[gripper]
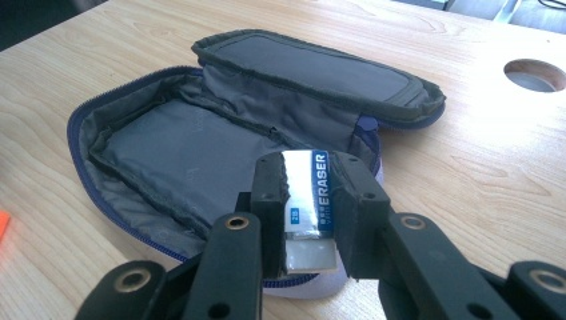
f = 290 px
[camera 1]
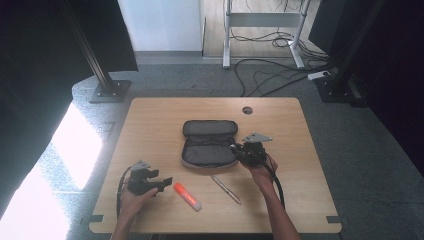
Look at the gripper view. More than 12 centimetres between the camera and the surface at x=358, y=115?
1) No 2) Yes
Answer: 2) Yes
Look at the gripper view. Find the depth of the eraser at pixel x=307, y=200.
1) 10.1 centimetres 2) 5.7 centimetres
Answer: 1) 10.1 centimetres
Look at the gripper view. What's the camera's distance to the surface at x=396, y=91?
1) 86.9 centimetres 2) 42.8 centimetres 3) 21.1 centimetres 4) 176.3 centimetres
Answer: 3) 21.1 centimetres
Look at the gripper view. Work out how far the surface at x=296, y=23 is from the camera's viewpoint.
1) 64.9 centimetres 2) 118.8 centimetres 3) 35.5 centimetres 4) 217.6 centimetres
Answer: 3) 35.5 centimetres
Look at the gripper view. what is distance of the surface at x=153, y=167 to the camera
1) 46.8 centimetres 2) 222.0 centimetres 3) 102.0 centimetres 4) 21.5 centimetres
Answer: 4) 21.5 centimetres
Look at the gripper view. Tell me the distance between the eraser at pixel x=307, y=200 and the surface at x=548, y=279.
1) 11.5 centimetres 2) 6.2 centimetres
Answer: 2) 6.2 centimetres
